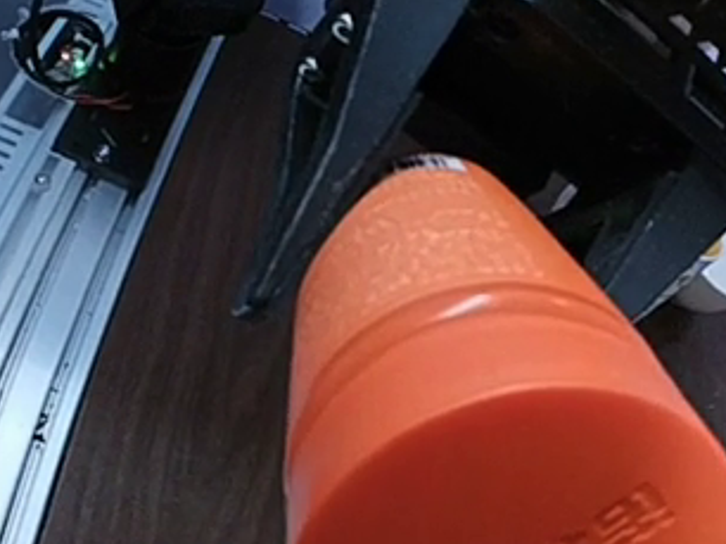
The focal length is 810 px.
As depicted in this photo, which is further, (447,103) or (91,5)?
(91,5)

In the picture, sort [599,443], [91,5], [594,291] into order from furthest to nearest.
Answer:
1. [91,5]
2. [594,291]
3. [599,443]

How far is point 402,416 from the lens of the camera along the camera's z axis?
0.244 feet

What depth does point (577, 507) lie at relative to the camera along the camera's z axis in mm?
75

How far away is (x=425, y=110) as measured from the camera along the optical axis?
7.77 inches

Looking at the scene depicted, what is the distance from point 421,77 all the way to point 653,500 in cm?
9.2

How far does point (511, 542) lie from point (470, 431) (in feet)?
0.04

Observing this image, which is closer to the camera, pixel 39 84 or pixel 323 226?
pixel 323 226

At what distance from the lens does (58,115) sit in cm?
52.6

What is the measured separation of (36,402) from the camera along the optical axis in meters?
0.42

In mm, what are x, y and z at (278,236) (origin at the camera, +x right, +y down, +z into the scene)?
(-15, -6, 146)

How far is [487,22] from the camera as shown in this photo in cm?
16.1

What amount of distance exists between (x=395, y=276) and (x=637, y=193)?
8.5 centimetres

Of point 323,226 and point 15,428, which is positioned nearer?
point 323,226

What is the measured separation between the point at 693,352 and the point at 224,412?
466 millimetres

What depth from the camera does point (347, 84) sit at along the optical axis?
0.14 meters

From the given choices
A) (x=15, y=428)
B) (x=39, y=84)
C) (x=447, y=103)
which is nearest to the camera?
(x=447, y=103)

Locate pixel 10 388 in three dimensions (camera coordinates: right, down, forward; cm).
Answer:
(-19.4, 6.5, 41.3)

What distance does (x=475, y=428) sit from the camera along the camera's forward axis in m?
0.07

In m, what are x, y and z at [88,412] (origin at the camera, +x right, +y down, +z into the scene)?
(-0.154, 0.079, 0.430)

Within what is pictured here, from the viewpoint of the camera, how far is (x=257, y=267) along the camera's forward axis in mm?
149

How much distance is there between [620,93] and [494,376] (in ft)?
0.35

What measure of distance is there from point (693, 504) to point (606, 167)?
119 millimetres
